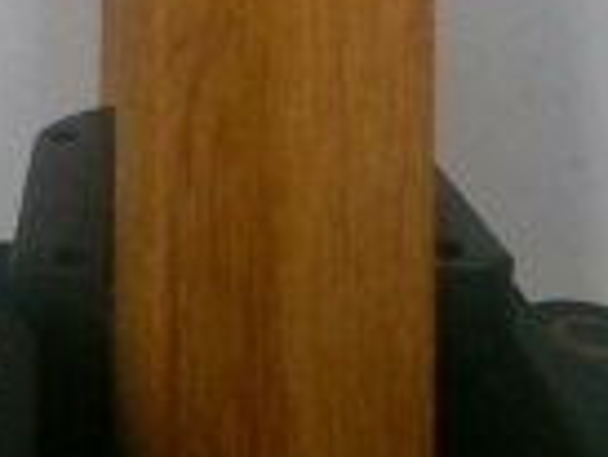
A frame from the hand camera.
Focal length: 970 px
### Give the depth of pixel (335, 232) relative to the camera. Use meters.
0.073 meters

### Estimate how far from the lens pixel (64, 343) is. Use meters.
0.080 meters

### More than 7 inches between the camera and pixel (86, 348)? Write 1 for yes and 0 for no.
0

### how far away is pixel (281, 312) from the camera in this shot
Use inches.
2.8 inches

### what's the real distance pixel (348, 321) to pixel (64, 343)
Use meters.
0.024 meters

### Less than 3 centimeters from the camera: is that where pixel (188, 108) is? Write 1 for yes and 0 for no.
0

